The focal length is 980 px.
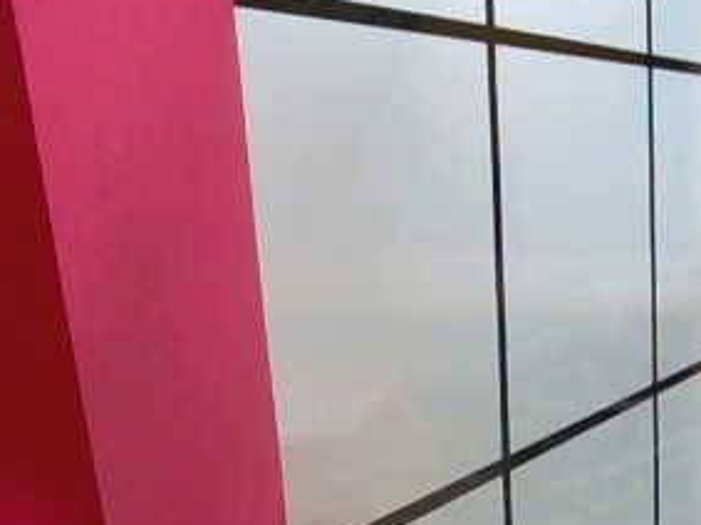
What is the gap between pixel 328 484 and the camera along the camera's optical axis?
182 mm

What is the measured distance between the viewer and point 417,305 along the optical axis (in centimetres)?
20.7

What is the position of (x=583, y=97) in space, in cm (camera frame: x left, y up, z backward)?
(-6.0, 4.3, -27.6)

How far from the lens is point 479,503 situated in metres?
0.229

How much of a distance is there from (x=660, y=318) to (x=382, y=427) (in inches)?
6.11

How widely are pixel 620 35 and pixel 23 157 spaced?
8.46 inches

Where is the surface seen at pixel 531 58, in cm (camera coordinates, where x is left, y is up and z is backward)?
(-4.2, 4.8, -25.0)

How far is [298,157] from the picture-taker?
17.6cm

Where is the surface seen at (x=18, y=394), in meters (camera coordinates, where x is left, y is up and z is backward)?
(0.043, -0.017, -0.121)

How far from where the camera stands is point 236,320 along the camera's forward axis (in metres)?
0.156

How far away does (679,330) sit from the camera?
0.338 metres

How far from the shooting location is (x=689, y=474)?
1.146 ft

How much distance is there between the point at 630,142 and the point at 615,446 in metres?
0.088

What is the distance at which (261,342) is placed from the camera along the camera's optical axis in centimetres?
16.4

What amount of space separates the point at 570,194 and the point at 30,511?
18.3 cm

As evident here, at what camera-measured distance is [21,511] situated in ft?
0.397
